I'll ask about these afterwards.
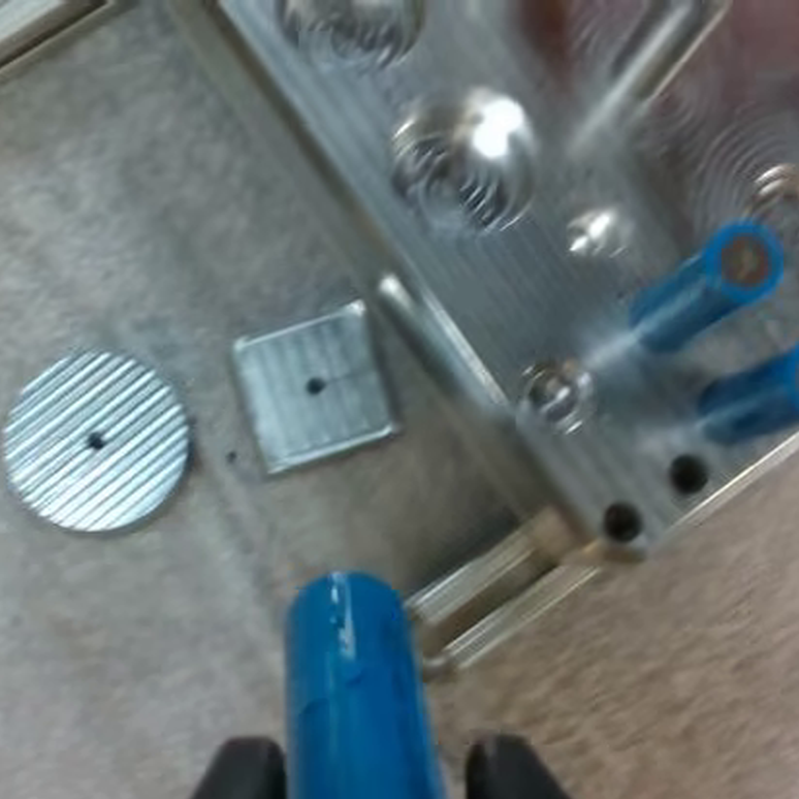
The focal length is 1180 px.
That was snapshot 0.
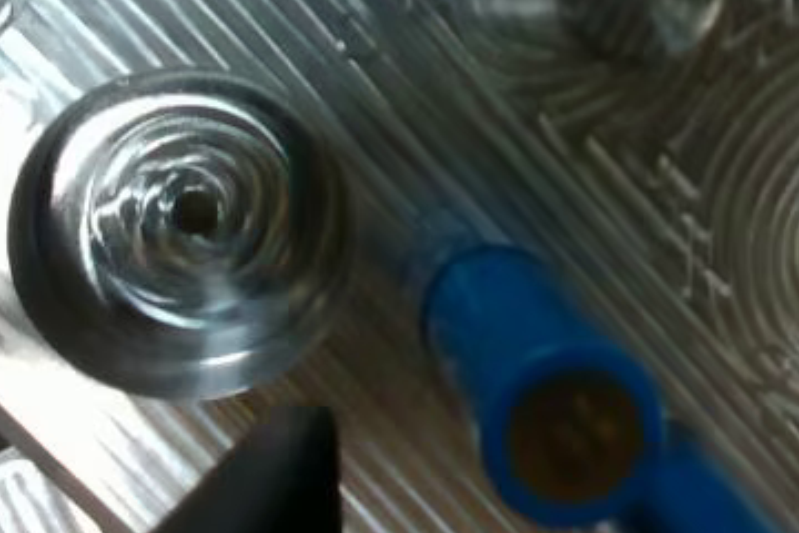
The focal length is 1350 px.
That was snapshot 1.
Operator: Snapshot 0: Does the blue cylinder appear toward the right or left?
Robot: Right.
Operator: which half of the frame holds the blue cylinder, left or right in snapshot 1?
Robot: Right.
